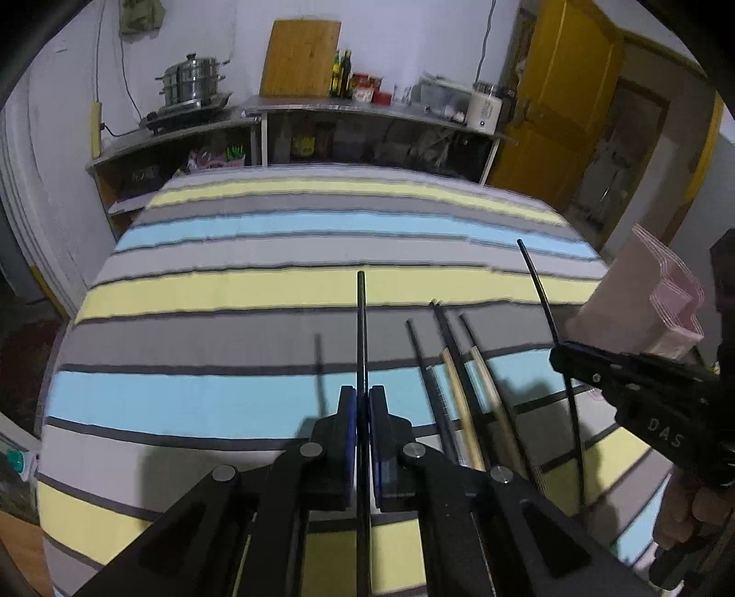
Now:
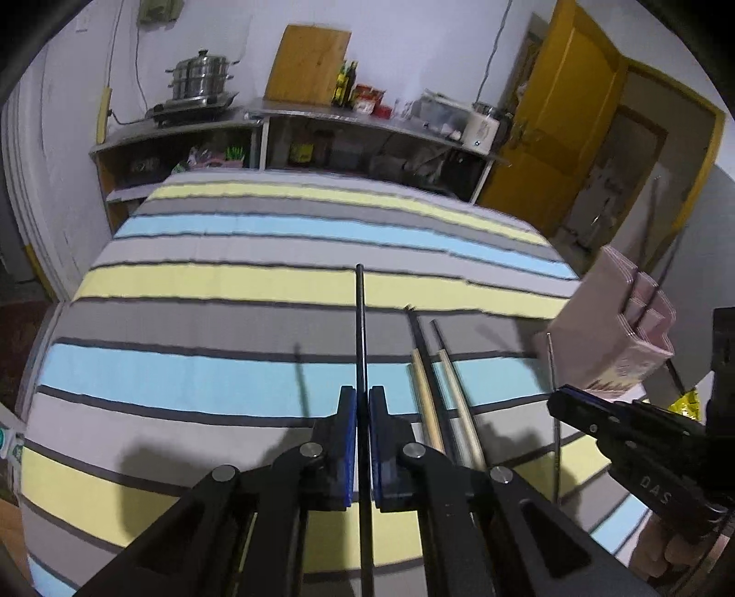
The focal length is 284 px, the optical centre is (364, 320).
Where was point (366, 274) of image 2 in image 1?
[384, 270]
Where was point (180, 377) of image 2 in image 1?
[190, 400]
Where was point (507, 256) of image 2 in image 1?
[528, 238]
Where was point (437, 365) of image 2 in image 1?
[469, 365]
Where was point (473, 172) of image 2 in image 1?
[480, 153]
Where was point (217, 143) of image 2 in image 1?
[216, 144]
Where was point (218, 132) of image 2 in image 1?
[216, 133]
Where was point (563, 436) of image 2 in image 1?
[594, 433]
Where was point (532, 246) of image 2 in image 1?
[551, 227]
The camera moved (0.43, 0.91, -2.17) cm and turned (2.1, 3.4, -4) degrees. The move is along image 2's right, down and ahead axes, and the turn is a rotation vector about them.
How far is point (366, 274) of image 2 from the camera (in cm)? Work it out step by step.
In image 1: (384, 270)
Lens distortion: small
Corrected for the turn = (384, 270) rotated by (-2.1, -3.4, 4) degrees = (370, 282)
Shift in y = 282 − 274 = 8 px, too small to triangulate
Estimated depth ≈ 28.4 cm
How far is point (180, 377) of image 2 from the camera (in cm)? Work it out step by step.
In image 1: (190, 400)
Lens distortion: too large to triangulate
Estimated depth ≈ 16.9 cm
